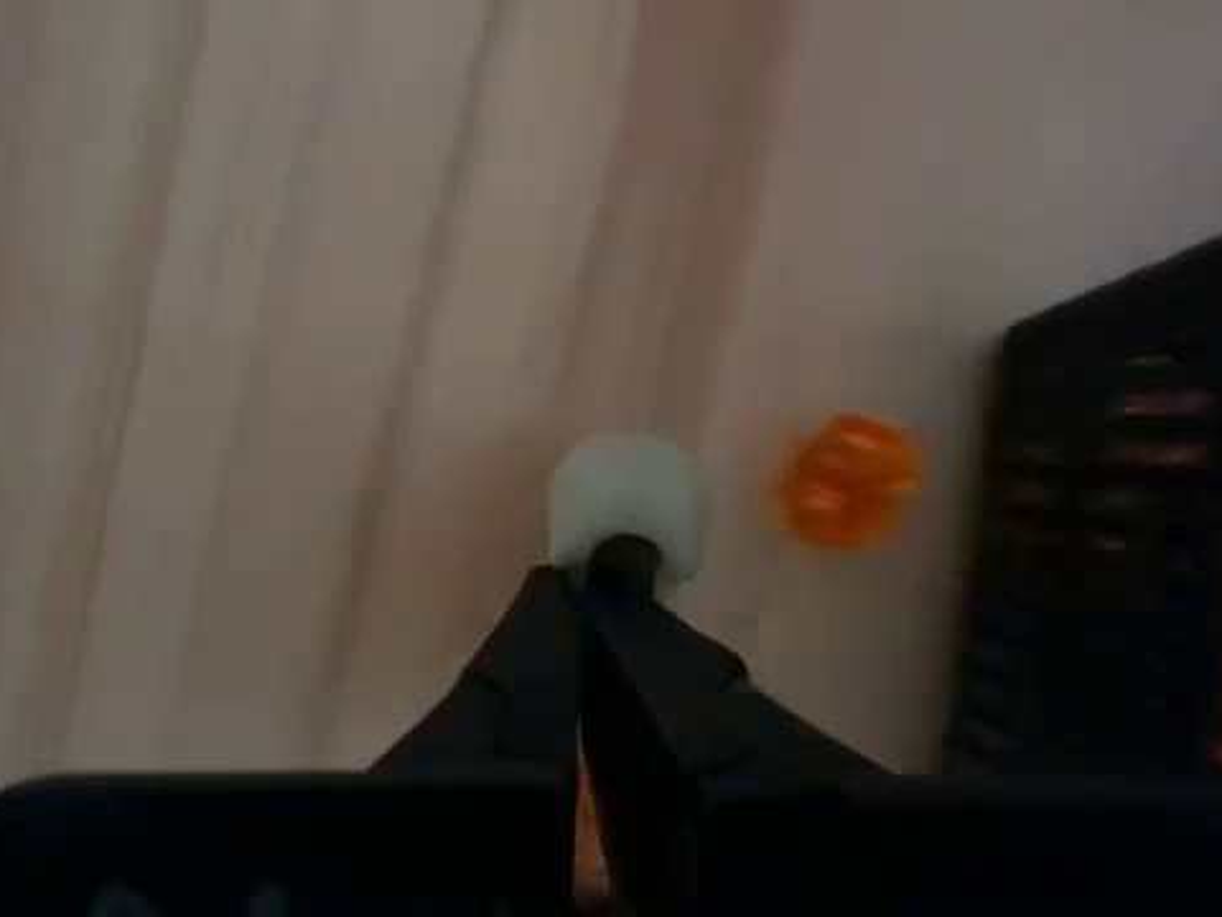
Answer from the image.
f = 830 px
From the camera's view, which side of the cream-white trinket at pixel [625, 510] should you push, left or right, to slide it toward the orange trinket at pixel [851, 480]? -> left
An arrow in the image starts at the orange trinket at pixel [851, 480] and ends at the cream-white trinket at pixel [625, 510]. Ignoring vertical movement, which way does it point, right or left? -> left
